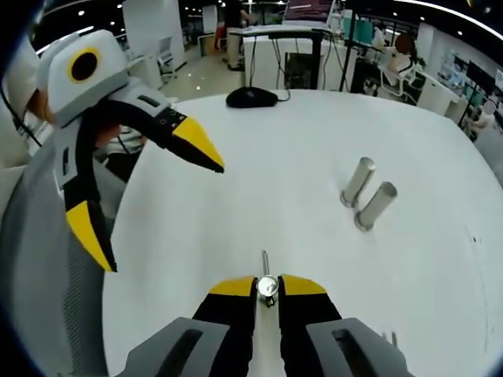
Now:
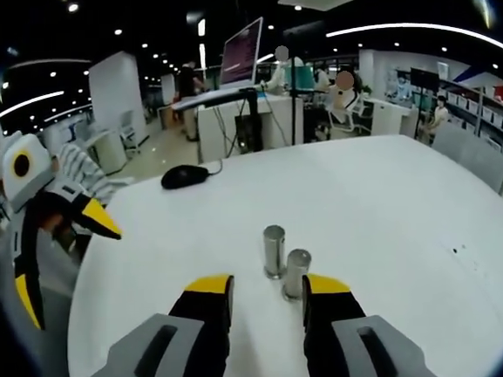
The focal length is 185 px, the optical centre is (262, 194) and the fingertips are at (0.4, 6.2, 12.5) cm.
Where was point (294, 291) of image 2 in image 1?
[367, 221]
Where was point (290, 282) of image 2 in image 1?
[369, 210]
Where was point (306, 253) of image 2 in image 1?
[393, 187]
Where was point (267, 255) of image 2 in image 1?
[353, 180]
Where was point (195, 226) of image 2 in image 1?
[269, 146]
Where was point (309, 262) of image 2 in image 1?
[393, 197]
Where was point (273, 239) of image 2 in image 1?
[369, 167]
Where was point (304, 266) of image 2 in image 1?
[390, 197]
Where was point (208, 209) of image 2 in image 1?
[281, 133]
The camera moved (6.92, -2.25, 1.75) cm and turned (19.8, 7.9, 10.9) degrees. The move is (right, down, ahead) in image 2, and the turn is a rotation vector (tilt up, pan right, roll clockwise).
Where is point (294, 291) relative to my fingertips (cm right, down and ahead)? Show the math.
Same point in image 1: (367, 221)
Lens distortion: too large to triangulate
Depth by eye ≈ 15.6 cm
Right of the camera ≈ 3.0 cm
Down from the camera ≈ 9.2 cm
Offset = (right, down, depth) − fingertips = (3.0, 9.2, 15.6) − (0.4, 6.2, 12.5) = (2.6, 3.0, 3.1) cm
Between the fingers? no
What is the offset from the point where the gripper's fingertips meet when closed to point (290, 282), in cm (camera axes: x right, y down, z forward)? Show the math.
Same point in image 1: (369, 210)
Lens distortion: too large to triangulate
Depth by eye ≈ 15.0 cm
Right of the camera ≈ 2.5 cm
Down from the camera ≈ 7.8 cm
Offset = (right, down, depth) − fingertips = (2.5, 7.8, 15.0) − (0.4, 6.2, 12.5) = (2.1, 1.6, 2.5) cm
Between the fingers? no
